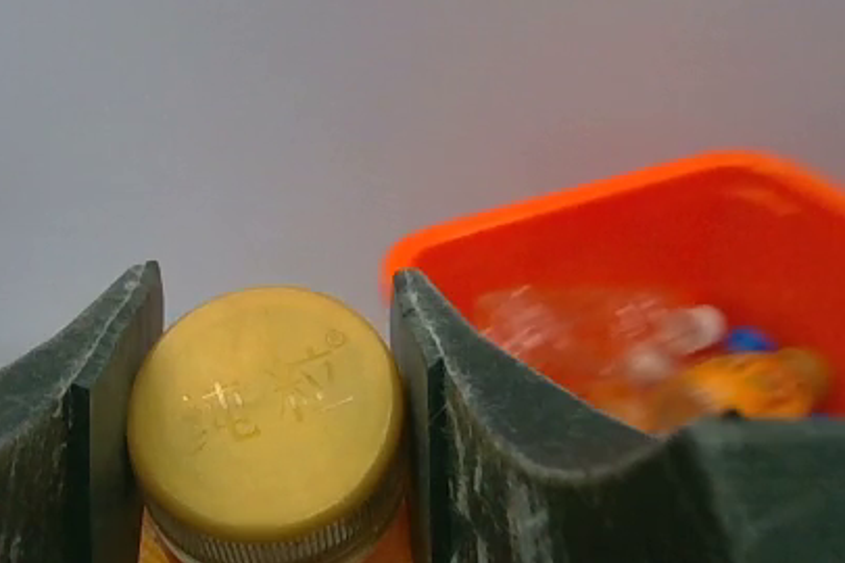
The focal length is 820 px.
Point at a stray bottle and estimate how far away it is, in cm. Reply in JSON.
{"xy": [266, 399], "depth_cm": 11.2}
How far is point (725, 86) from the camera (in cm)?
59.9
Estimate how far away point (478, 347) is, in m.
0.103
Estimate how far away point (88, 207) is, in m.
0.848
